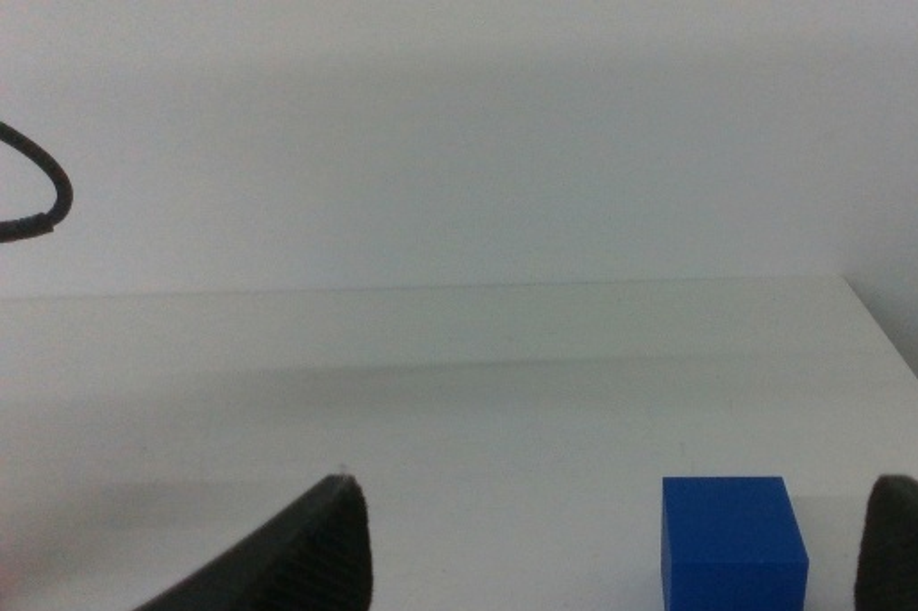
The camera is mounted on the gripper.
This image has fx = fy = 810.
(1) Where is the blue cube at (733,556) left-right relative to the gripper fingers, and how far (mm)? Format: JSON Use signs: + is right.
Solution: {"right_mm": 53}
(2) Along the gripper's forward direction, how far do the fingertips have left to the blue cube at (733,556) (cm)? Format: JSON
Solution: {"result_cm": 14.9}
